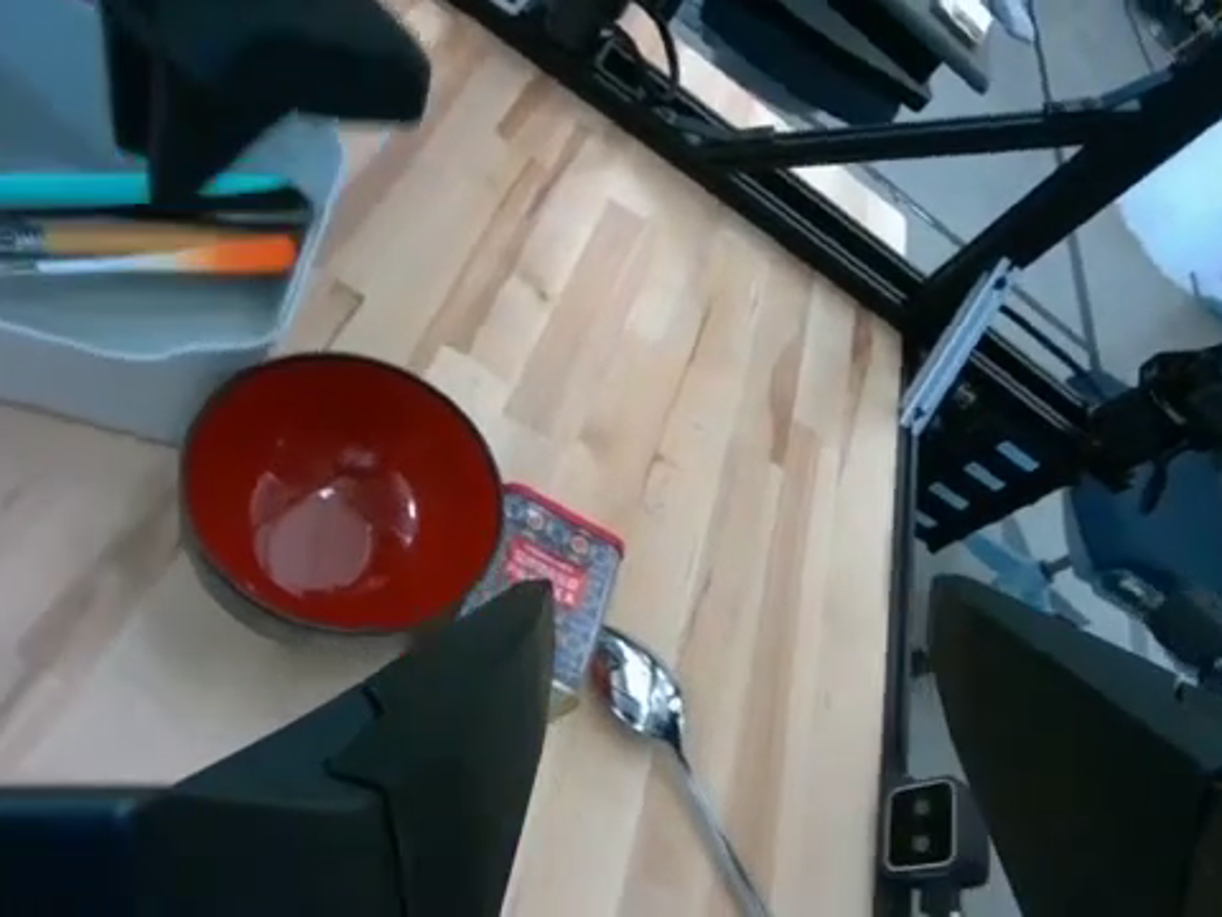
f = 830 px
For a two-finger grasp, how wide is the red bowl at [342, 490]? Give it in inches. ~4.4in.
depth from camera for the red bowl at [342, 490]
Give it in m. ~0.328m.
